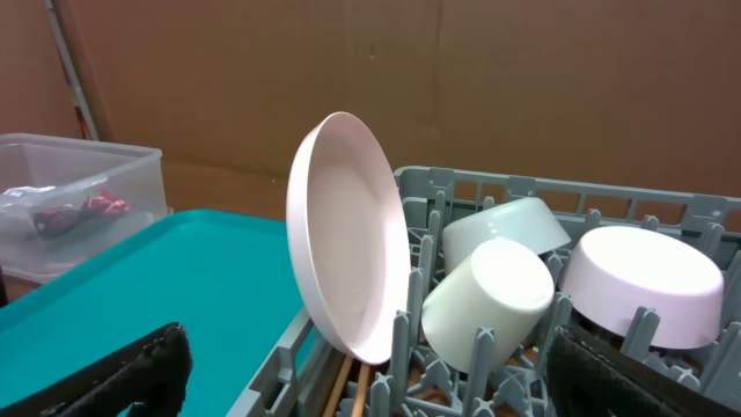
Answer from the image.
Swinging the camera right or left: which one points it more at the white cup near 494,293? right
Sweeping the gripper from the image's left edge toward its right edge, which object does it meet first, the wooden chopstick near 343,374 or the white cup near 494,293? the wooden chopstick
